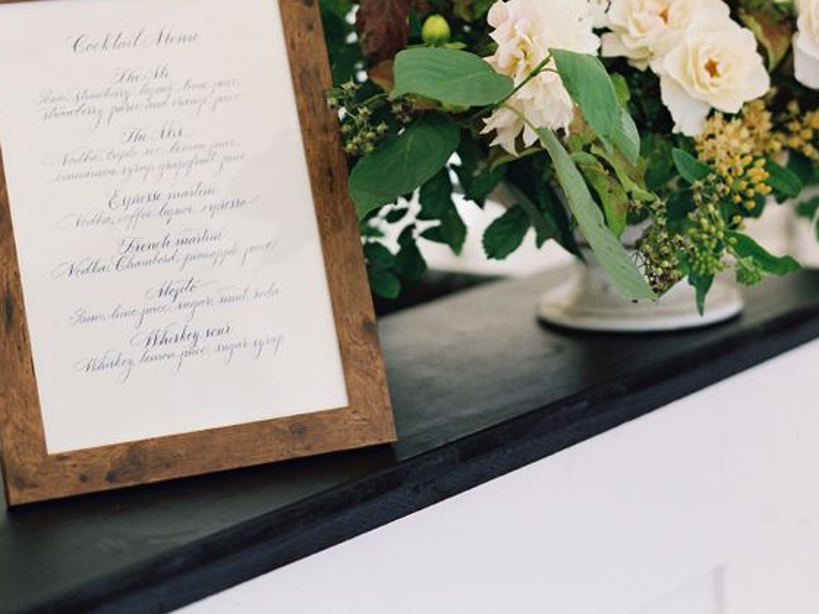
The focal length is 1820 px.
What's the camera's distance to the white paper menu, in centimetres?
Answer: 98.6cm.
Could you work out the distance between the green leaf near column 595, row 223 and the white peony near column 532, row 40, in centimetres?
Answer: About 10.6cm apart.
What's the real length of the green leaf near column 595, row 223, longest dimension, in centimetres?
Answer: I'd guess 10.4cm.
